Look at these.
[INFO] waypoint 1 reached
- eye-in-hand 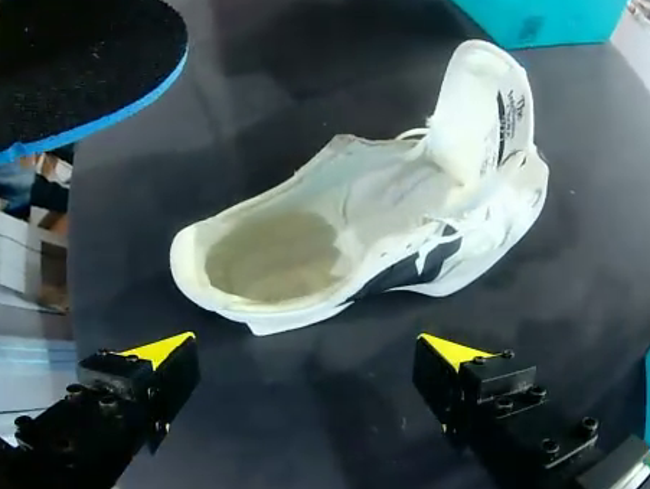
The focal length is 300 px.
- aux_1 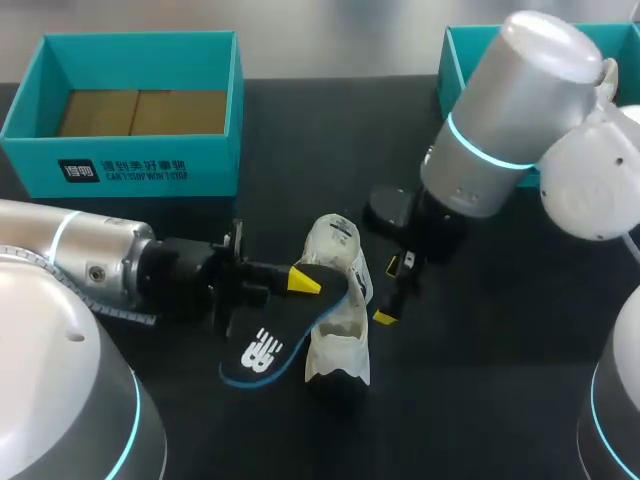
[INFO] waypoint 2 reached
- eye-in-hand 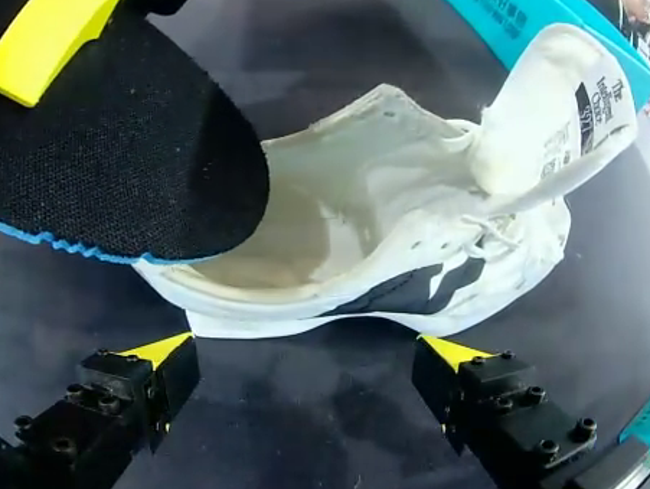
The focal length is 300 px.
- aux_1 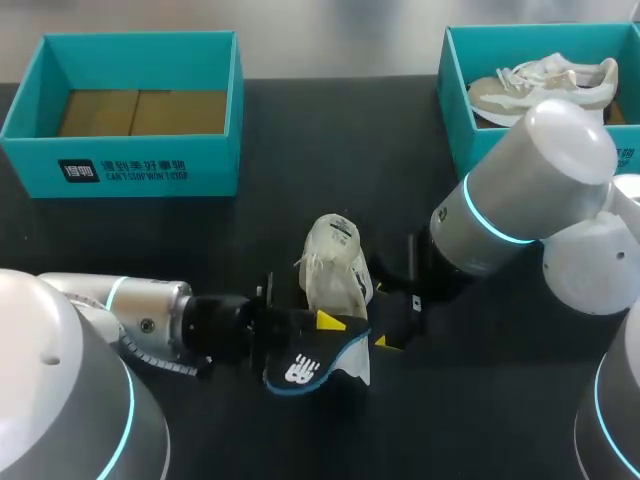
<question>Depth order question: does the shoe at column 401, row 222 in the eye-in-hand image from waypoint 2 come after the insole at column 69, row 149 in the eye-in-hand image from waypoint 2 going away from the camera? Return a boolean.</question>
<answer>True</answer>
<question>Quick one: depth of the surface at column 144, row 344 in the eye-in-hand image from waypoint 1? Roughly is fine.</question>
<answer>About 26 centimetres</answer>
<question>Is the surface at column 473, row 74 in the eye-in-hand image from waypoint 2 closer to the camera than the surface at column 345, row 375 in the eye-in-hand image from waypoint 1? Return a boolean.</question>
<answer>False</answer>
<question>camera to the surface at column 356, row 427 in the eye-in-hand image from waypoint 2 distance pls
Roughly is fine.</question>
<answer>About 17 centimetres</answer>
